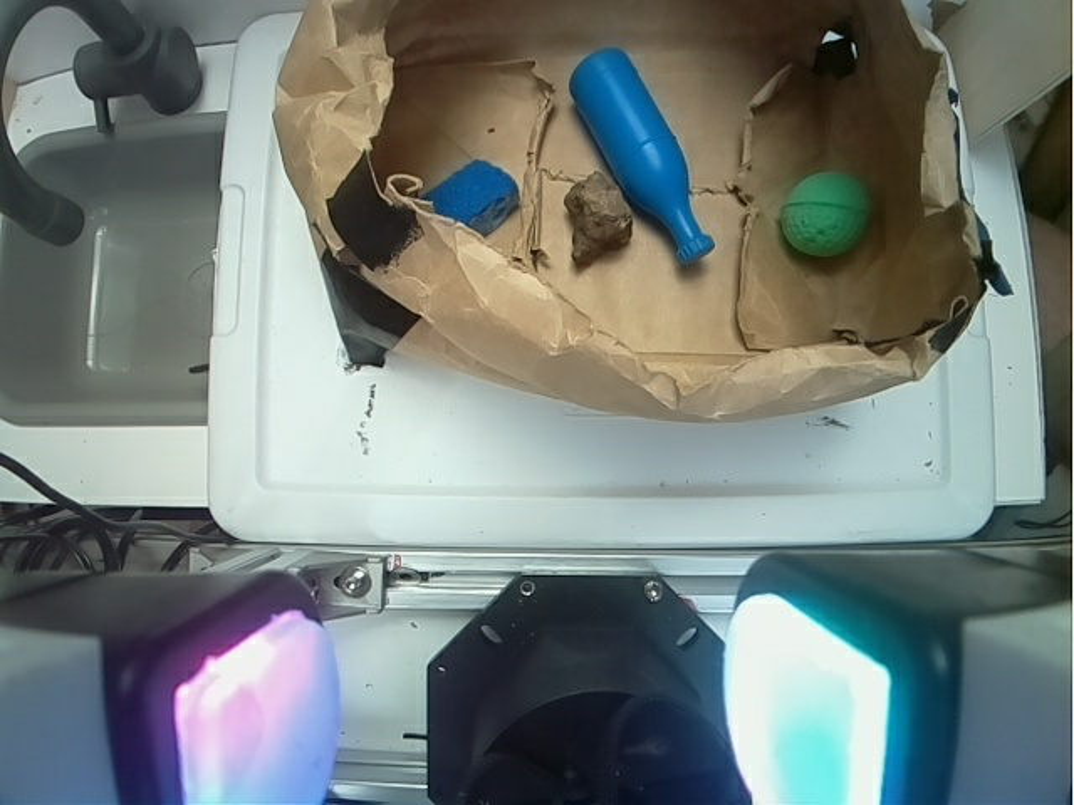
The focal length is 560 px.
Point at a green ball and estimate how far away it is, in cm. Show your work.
Position in the image: (826, 213)
Endpoints: (779, 214), (870, 214)
Apparent span = 870 - 779 = 91 px
True span ≈ 4.0 cm
Distance = focal length · true span / apparent span = 560 · 4.0 / 91 = 24.6 cm
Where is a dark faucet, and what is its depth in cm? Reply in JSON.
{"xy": [118, 59], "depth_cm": 27.5}
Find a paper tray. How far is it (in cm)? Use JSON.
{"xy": [554, 344], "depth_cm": 16.0}
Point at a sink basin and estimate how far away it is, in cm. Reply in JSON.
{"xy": [101, 319], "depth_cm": 36.0}
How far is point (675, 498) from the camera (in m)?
0.272
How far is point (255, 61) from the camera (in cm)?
29.4
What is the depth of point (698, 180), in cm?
28.0
